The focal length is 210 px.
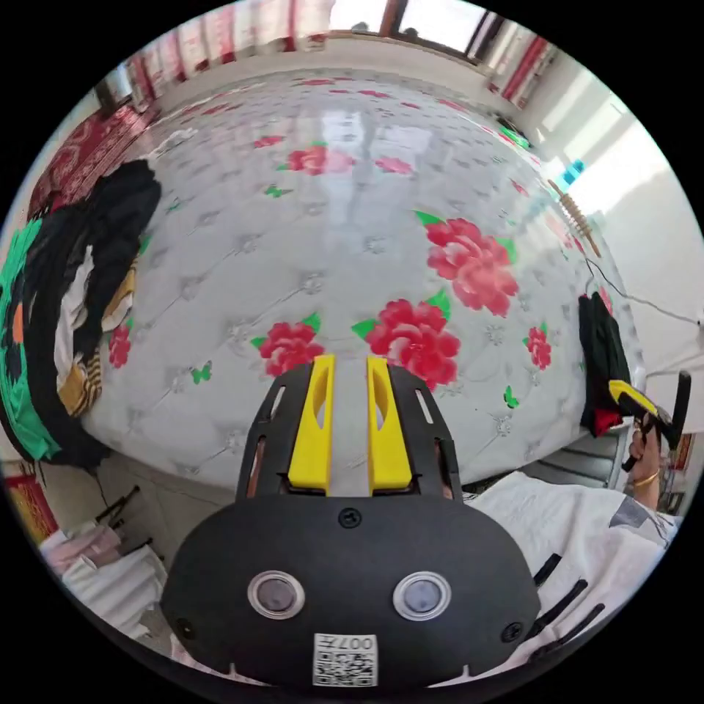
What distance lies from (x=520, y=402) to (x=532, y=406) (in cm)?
3.6

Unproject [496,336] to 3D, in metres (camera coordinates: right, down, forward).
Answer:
(0.224, -0.035, 0.280)

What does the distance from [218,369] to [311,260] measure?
7.59 inches

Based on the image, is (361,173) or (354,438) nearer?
(354,438)

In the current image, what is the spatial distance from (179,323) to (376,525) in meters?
0.333

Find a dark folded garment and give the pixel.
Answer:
(603, 352)

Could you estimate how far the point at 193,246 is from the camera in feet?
0.810

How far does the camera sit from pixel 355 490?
0.764 feet

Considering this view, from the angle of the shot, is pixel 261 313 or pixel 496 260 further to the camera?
pixel 496 260

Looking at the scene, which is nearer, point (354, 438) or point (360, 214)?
point (354, 438)

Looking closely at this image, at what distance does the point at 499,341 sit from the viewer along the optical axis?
0.916 feet

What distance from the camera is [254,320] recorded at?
24.6cm

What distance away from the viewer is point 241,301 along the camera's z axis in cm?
24.7

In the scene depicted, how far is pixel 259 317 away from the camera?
0.812 ft

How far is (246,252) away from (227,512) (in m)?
0.316

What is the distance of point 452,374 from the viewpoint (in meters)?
0.262

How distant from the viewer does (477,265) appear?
296 millimetres

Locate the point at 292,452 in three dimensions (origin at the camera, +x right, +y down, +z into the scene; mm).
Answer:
(-22, 34, 69)
